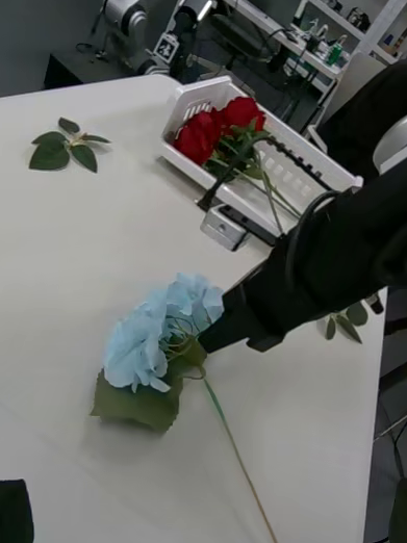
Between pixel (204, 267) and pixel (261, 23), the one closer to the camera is pixel (204, 267).
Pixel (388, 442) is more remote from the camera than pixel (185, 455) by one hundred twenty-eight centimetres.
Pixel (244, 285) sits thirty-seven centimetres from the camera.
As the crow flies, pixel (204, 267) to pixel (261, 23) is two hundred sixty-four centimetres.
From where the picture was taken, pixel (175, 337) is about forty-one centimetres away.
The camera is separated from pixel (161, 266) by fifty-five centimetres.
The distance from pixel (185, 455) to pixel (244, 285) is seventeen centimetres.
